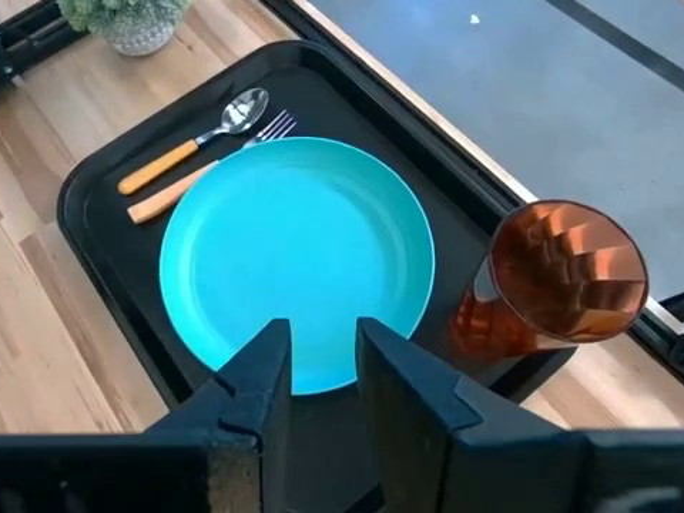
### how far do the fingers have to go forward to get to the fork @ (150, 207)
38.4 cm.

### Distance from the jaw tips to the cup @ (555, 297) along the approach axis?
22.3 cm.

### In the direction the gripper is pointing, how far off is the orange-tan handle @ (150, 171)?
41.7 cm.

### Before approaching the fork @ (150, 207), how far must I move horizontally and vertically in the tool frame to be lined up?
Left: 15.2 cm, down: 6.6 cm.

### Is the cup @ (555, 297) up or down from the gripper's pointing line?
Down.

